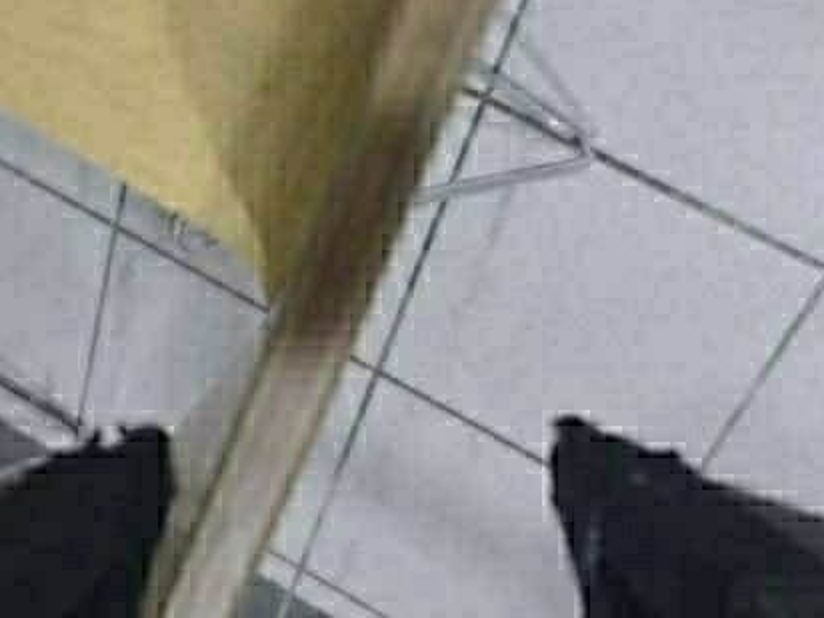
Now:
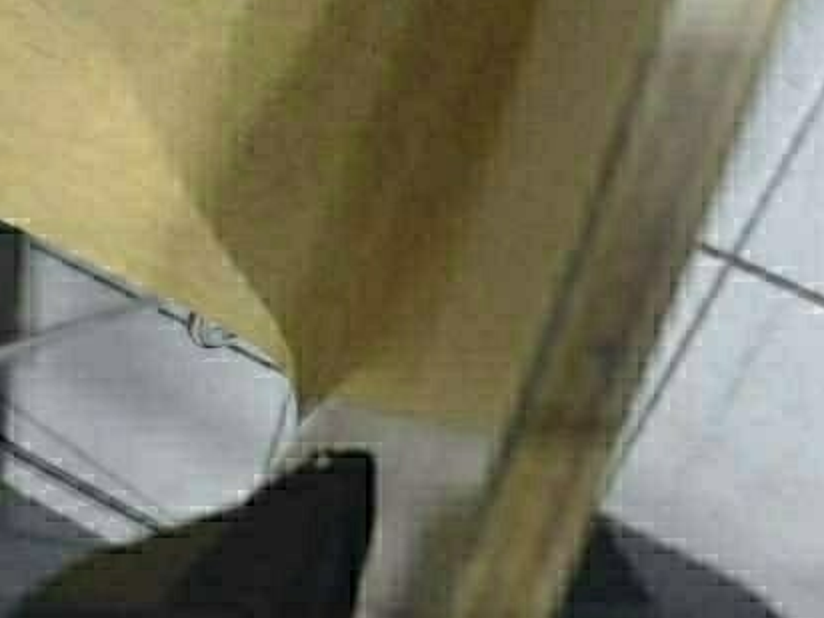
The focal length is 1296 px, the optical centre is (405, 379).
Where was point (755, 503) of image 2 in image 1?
[535, 355]
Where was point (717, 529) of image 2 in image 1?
[503, 382]
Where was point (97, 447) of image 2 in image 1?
out of view
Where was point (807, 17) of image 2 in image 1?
out of view
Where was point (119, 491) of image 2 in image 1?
out of view
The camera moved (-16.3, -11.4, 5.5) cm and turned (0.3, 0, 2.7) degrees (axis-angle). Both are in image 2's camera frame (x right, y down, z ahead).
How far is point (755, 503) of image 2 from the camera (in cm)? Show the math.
Match in image 1: (535, 355)
Lens distortion: small
With the camera's turn undone = (535, 355) rotated by (-0.3, 0, -2.7) degrees = (534, 356)
Parallax in x = 534 - 755 = -221 px
Pixels from centre = 534 - 405 = 129 px
Depth = (focal length * move right - pixels from centre * move ahead) / parallax = (1296 * (-16.3) - 129 * 5.5) / (-221) = (-21124.8 - 709.5) / (-221) = -21834.3 / (-221) = 98.8 cm
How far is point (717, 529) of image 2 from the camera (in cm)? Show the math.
Match in image 1: (503, 382)
Lens distortion: small
With the camera's turn undone = (503, 382) rotated by (-0.3, 0, -2.7) degrees = (503, 384)
Parallax in x = 503 - 717 = -214 px
Pixels from centre = 503 - 405 = 98 px
Depth = (focal length * move right - pixels from centre * move ahead) / parallax = (1296 * (-16.3) - 98 * 5.5) / (-214) = (-21124.8 - 539) / (-214) = -21663.8 / (-214) = 101.2 cm
